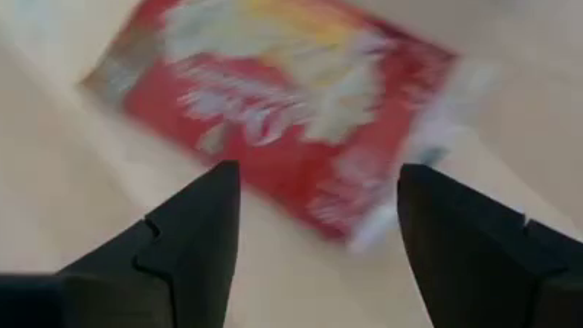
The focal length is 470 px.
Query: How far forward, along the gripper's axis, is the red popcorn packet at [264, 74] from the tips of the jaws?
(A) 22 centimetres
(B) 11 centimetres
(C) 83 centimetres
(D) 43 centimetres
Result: B
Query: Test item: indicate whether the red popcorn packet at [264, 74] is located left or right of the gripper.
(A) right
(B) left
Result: B
